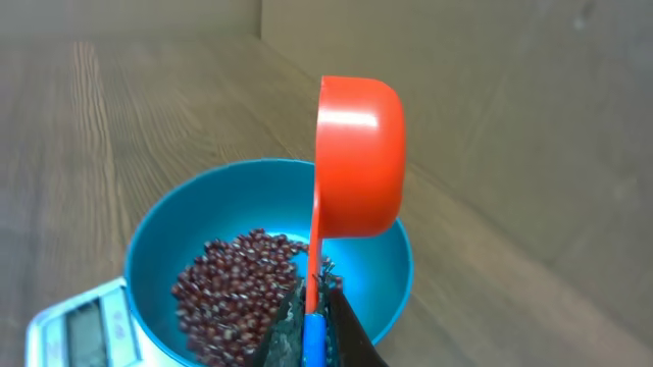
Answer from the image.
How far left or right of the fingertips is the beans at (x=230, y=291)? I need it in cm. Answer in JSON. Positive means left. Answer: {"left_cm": 6.5}
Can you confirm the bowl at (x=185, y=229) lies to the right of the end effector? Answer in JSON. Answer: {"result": false}
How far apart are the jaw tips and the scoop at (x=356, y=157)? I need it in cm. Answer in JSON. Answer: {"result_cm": 4.3}
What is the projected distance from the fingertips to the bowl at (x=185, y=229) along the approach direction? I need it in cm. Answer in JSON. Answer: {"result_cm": 12.8}
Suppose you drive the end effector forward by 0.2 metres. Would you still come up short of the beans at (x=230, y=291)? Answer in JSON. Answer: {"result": false}
